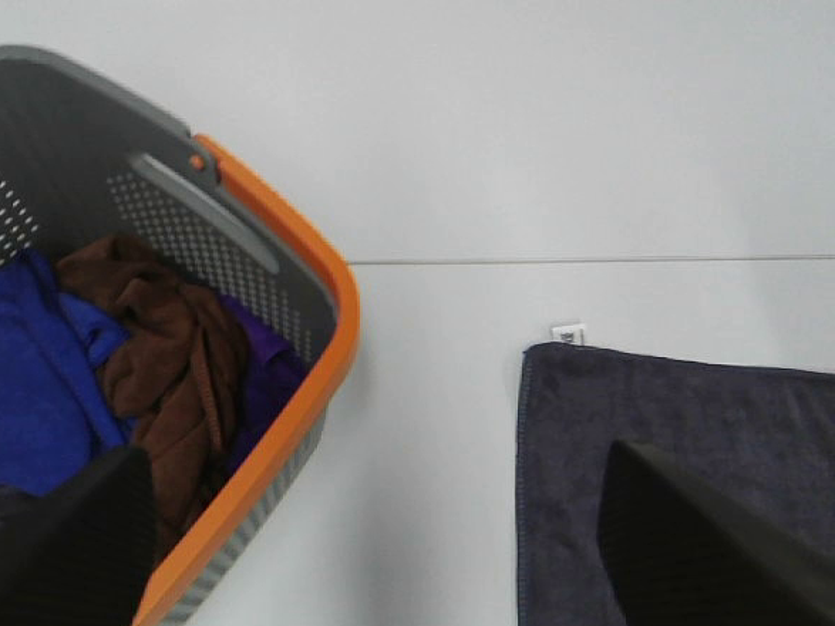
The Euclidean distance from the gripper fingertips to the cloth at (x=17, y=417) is thirty-six centimetres.
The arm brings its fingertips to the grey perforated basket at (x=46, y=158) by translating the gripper twenty centimetres to the left, zero centimetres up and thirty-four centimetres forward.
